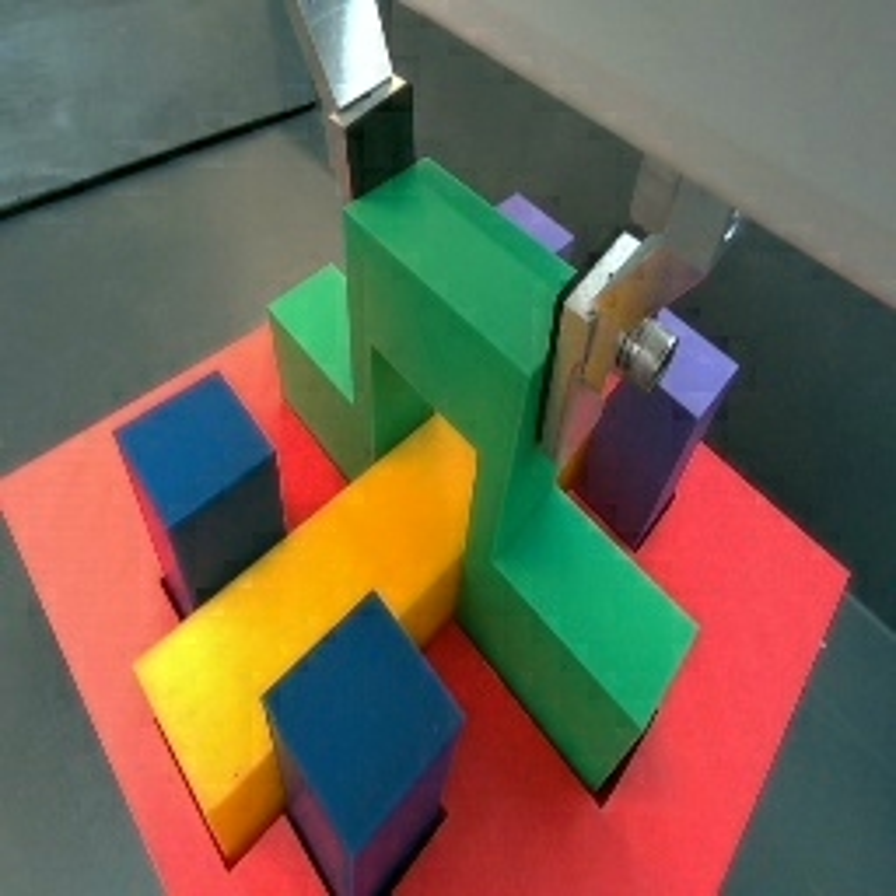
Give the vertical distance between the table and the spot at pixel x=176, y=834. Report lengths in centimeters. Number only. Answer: 5.5
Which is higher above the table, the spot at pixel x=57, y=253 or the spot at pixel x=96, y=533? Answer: spot at pixel x=96, y=533
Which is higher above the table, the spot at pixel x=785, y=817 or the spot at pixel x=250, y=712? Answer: spot at pixel x=250, y=712
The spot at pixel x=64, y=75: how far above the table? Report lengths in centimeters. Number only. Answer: 4.1
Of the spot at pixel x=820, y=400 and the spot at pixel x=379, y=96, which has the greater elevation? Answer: spot at pixel x=379, y=96
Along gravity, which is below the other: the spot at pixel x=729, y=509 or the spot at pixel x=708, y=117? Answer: spot at pixel x=729, y=509
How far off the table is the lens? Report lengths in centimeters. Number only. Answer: 22.0
